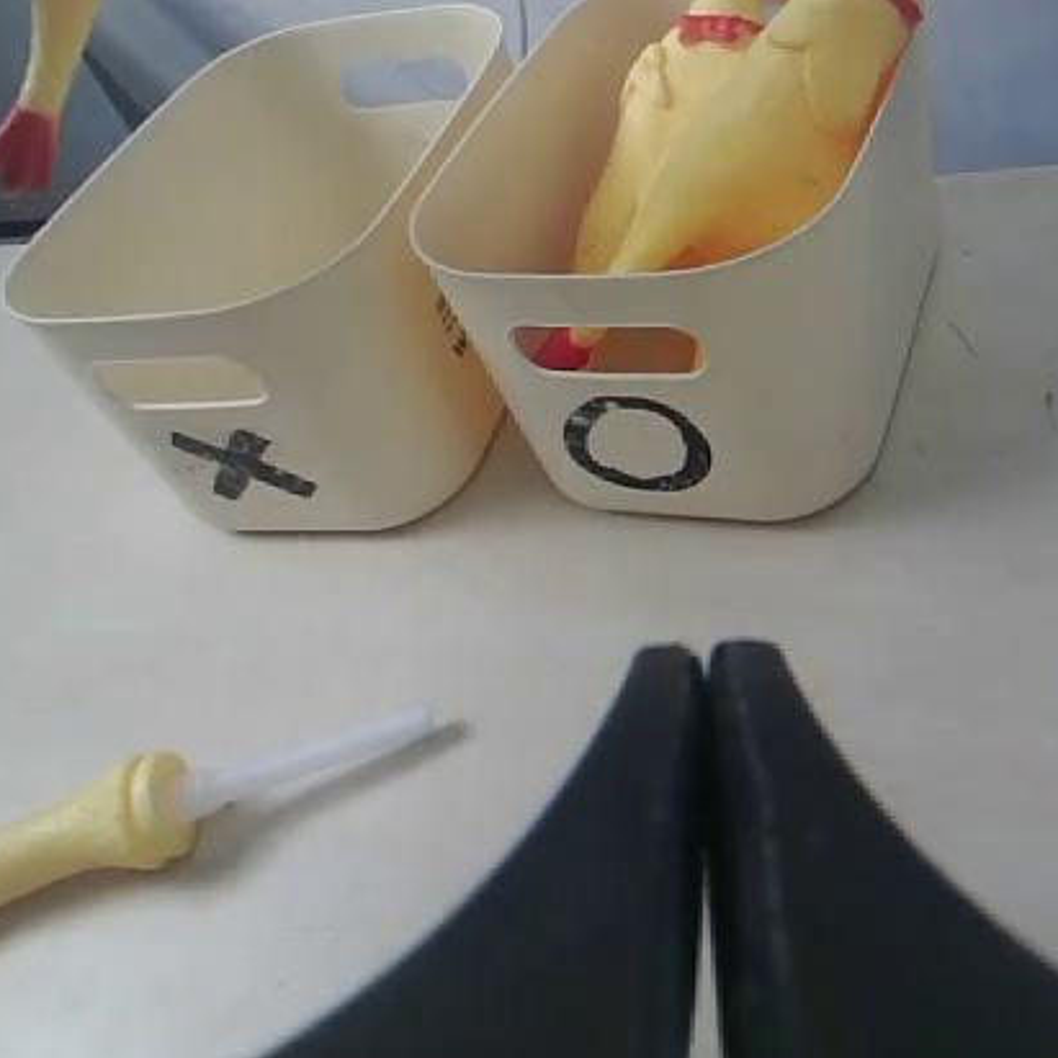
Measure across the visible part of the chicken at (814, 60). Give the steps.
Physical size ~ 5.1 cm
Edge pixels: (769, 25), (876, 110)
Size in the image = sqrt((876 - 769)**2 + (110 - 25)**2) = 137 px
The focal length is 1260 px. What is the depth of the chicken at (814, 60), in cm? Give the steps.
Distance from the camera = focal length * physical size / size in the image = 1260 * 5.1 / 137 = 46.9 cm
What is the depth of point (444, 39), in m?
0.653
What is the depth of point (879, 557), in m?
0.505
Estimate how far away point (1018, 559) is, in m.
0.487
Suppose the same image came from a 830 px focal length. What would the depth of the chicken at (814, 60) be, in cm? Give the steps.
Distance from the camera = focal length * physical size / size in the image = 830 * 5.1 / 137 = 30.9 cm
